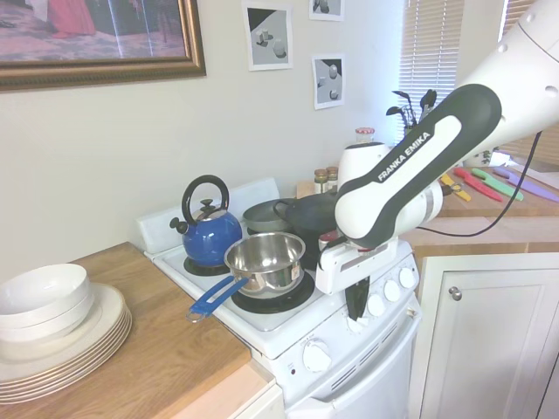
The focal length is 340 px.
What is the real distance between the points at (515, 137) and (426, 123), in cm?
9.3
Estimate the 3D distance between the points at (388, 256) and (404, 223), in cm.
22.5
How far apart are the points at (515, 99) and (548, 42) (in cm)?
5.3
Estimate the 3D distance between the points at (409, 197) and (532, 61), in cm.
17.7
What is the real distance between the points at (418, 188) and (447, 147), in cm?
5.7
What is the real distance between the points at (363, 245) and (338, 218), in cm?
5.2
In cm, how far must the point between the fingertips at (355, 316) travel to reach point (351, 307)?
3.0
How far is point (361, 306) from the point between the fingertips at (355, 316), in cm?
3.0
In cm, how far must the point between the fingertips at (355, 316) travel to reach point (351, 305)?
3.7
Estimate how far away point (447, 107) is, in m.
0.366
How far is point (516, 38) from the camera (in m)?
0.340
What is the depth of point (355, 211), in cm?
45.9
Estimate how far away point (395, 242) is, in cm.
67.8
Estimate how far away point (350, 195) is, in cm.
46.7
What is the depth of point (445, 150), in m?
0.372
